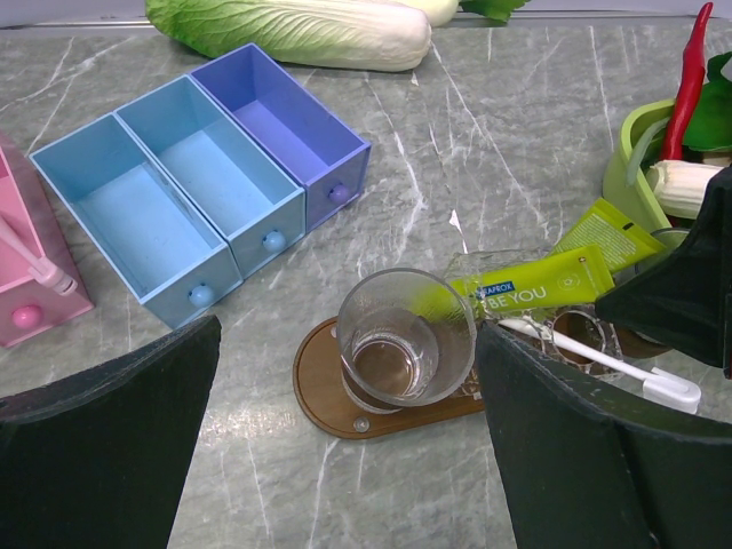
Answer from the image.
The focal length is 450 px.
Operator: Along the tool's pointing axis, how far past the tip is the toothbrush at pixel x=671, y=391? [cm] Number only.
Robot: 3.3
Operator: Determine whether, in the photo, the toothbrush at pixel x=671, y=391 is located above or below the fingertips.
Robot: below
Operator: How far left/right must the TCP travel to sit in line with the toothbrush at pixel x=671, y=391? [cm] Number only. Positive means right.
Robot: 18.3
